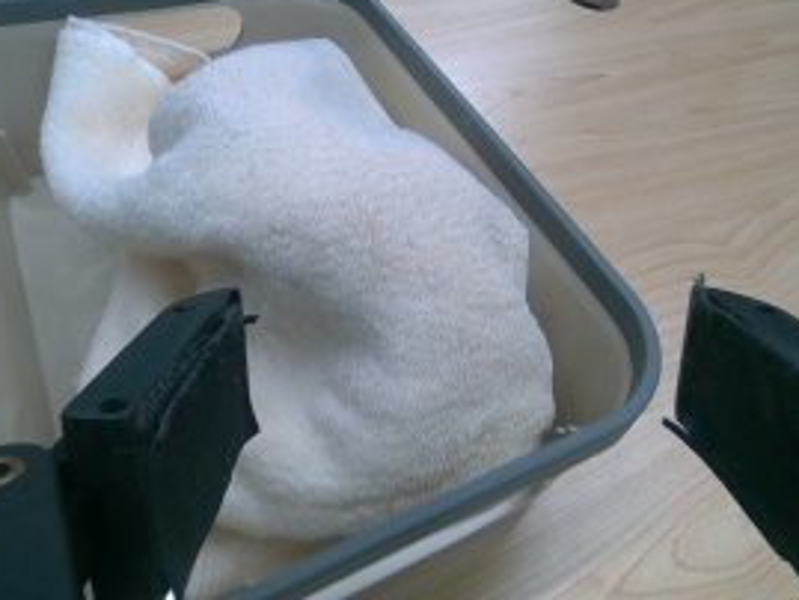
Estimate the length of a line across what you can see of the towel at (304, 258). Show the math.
True size ≈ 14.6 cm
Edge pixels: (111, 296), (516, 218)
Size in the image = sqrt((516 - 111)^2 + (296 - 218)^2) = 412 px
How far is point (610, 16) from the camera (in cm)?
51.1
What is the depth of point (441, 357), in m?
0.173
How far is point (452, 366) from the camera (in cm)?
17.4
